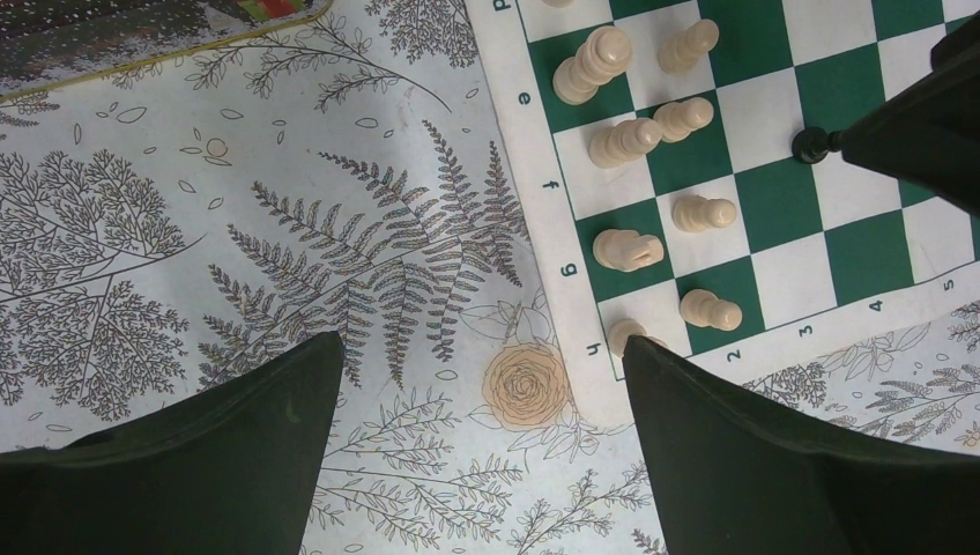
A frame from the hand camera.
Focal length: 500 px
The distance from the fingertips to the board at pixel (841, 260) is 184 mm.
